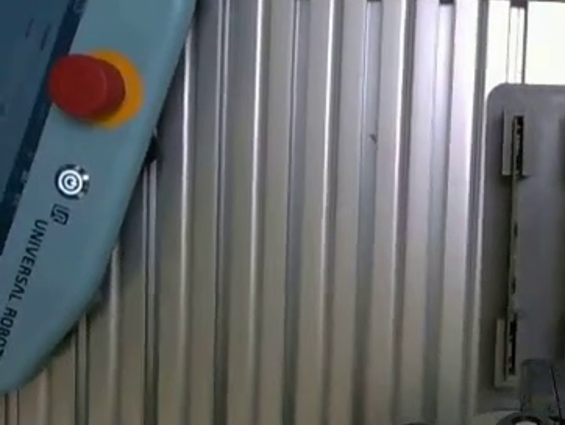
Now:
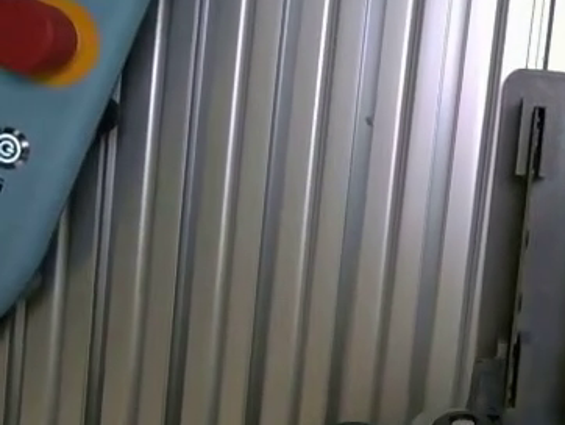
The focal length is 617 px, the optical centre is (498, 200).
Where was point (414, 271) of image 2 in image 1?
[421, 265]
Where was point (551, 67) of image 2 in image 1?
[528, 80]
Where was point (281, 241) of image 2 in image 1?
[304, 247]
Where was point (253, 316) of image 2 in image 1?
[284, 314]
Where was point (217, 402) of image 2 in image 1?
[258, 391]
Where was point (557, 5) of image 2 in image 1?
[529, 26]
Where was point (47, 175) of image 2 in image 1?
[105, 203]
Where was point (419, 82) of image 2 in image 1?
[414, 101]
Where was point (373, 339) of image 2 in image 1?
[390, 327]
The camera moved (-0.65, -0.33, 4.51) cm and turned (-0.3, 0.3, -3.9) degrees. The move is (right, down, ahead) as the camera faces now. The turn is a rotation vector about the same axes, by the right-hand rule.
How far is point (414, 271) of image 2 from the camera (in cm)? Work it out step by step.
Same point in image 1: (421, 265)
Lens distortion: small
Without the rotation = (421, 265) rotated by (0.3, -0.3, 3.9) degrees = (414, 256)
Shift in y = 256 − 271 = -15 px
Pixels from centre = 256 − 200 = 56 px
Depth = (focal length × move down − pixels from centre × move ahead) ÷ shift = (617 × (-0.33) − 56 × 4.51) ÷ (-15) = (-203.61 − 252.56) ÷ (-15) = -456.17 ÷ (-15) = 30.4 cm
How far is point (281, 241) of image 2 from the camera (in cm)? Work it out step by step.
Same point in image 1: (304, 247)
Lens distortion: small
Without the rotation = (304, 247) rotated by (0.3, -0.3, 3.9) degrees = (298, 230)
Shift in x = 298 − 281 = 17 px
Pixels from centre = 298 − 498 = -200 px
Depth = (focal length × move right − pixels from centre × move ahead) ÷ shift = (617 × (-0.65) − (-200) × 4.51) ÷ 17 = (-401.05 − (-902)) ÷ 17 = 500.95 ÷ 17 = 29.5 cm
